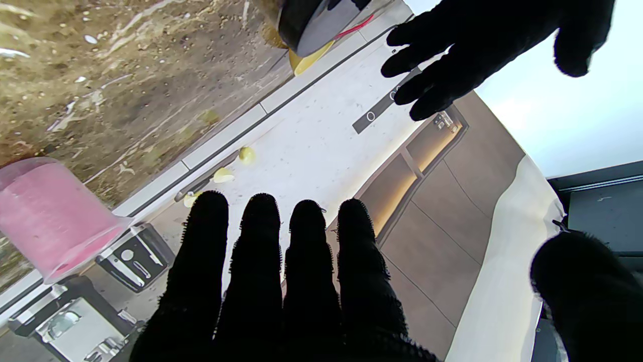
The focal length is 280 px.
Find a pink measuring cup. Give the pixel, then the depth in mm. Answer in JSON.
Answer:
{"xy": [48, 215], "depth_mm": 190}

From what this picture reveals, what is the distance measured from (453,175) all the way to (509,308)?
1.479 feet

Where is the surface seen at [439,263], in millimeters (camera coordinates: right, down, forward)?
(372, 244, 800)

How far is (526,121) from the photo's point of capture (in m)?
1.077

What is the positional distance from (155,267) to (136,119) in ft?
1.293

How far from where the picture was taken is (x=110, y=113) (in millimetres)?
236

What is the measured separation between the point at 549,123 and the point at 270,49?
1.179 metres

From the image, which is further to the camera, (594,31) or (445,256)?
(445,256)

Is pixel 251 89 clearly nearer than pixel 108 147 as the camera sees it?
No

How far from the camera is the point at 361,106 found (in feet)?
2.740

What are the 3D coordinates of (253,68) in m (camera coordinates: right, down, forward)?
(-0.087, -0.165, 0.405)

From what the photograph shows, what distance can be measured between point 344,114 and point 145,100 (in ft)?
2.012

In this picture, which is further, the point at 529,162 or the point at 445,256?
the point at 529,162

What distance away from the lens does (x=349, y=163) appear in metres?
0.780

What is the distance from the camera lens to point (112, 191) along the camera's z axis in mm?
403

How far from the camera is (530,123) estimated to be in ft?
3.525

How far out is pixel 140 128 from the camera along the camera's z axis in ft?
0.984

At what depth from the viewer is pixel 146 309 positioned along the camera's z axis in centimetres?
53.8
